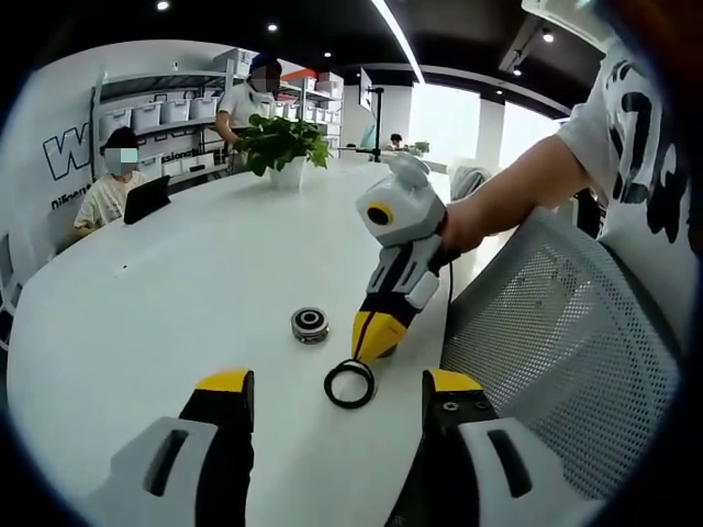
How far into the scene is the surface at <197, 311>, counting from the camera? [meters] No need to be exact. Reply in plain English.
Somewhere near 0.3m.

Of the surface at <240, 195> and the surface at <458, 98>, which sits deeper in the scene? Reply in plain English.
It would be the surface at <458, 98>.

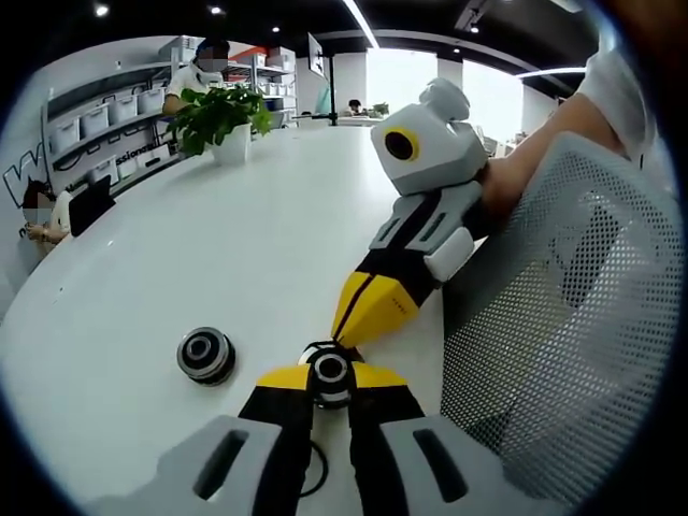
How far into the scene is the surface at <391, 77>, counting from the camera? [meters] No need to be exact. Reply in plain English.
Somewhere near 3.8m.

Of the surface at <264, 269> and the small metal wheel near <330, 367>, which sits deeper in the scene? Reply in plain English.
It would be the surface at <264, 269>.

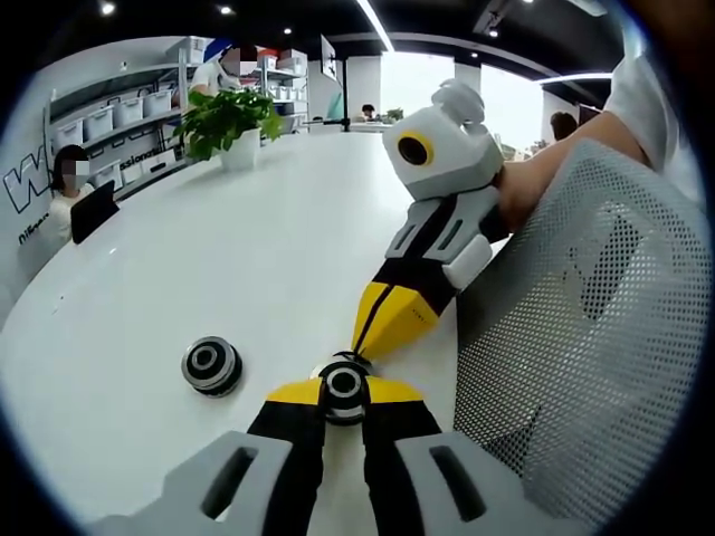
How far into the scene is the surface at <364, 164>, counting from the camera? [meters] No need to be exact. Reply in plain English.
Somewhere near 0.6m.

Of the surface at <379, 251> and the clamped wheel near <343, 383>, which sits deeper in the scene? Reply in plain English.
It would be the surface at <379, 251>.

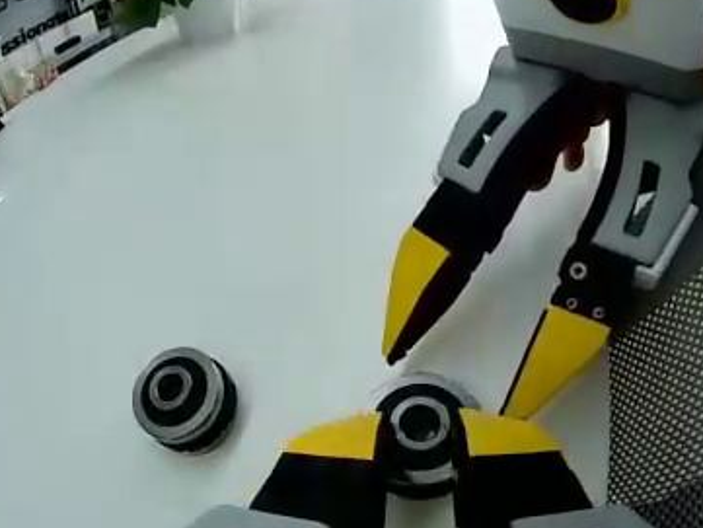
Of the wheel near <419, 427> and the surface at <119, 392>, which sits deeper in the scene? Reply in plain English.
It would be the surface at <119, 392>.

